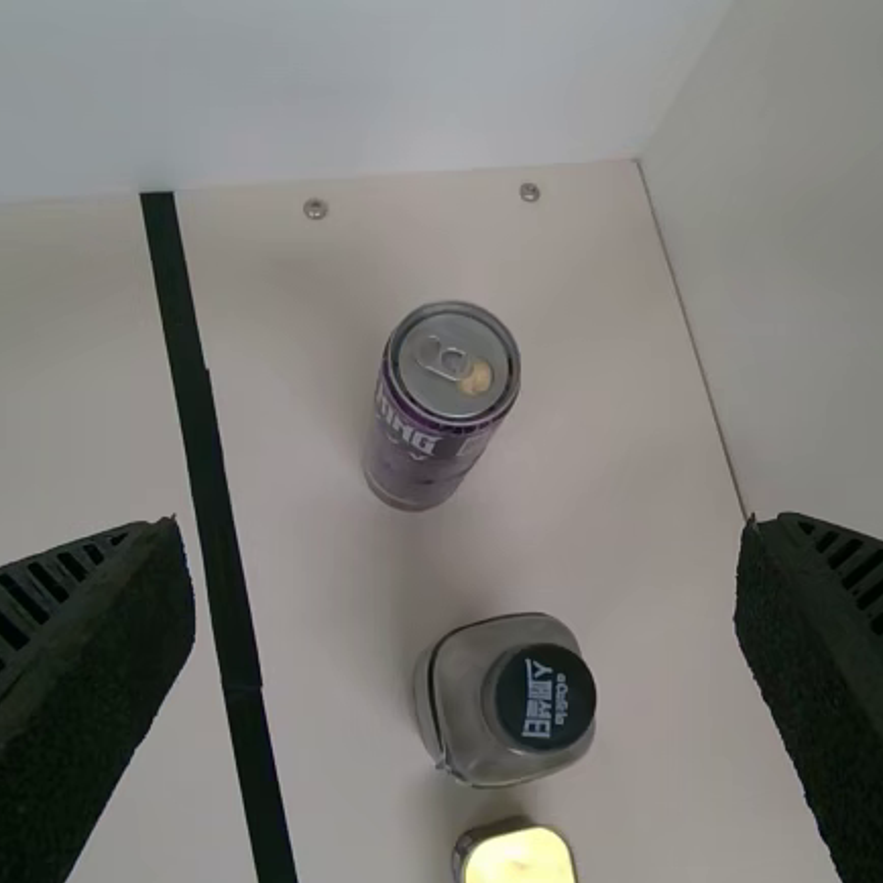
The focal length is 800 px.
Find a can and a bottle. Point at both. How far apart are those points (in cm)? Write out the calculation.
Can: pixel (450, 365), depth: about 32.3 cm
Bottle: pixel (505, 690), depth: about 28.2 cm
Gap in the image plane: about 12.3 cm
Depth gap = 32.3 - 28.2 = 4.1 cm
Distance = sqrt(gap in the image plane^2 + depth gap^2) = sqrt(12.3^2 + 4.1^2) = 13.0 cm
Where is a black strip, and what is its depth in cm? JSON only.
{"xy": [224, 574], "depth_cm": 42.4}
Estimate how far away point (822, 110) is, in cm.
39.0
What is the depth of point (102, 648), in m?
0.088
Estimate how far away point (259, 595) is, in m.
0.426
